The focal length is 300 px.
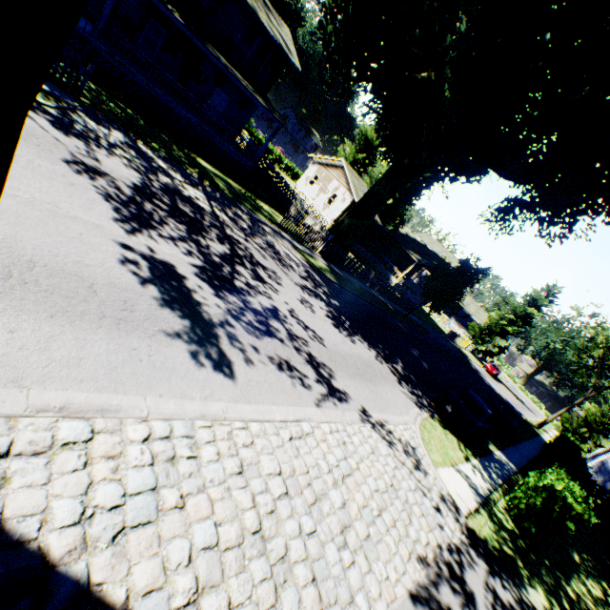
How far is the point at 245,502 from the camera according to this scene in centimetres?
438

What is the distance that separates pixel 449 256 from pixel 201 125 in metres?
54.1

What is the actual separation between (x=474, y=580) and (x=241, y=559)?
21.0 ft

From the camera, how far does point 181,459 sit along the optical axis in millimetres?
4215

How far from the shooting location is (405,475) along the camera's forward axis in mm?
8039

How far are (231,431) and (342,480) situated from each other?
264cm

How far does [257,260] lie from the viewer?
1200 cm

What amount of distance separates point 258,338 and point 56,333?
4.32 m

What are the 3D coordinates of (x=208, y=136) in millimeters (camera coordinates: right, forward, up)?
(-6215, 19594, 10807)

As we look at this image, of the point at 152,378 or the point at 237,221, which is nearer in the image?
the point at 152,378

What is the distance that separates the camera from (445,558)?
6.82m

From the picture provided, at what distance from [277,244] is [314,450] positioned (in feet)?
37.2

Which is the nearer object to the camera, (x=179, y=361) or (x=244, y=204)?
(x=179, y=361)

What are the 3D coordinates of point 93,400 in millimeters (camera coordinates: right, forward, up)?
(-2751, 3975, -1248)

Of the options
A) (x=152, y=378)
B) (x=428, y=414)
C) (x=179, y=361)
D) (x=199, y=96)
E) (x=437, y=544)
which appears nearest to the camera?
(x=152, y=378)

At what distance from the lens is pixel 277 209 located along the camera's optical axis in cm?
2297

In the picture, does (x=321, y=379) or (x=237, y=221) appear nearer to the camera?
(x=321, y=379)

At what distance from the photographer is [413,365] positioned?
1745 cm

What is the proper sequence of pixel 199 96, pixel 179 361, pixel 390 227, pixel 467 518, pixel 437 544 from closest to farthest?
1. pixel 179 361
2. pixel 437 544
3. pixel 467 518
4. pixel 199 96
5. pixel 390 227

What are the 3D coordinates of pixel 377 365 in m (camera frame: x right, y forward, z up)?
(3.12, 13.06, -2.59)

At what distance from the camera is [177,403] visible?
482 cm

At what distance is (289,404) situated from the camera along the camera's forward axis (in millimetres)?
6812

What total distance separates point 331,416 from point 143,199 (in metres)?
8.11
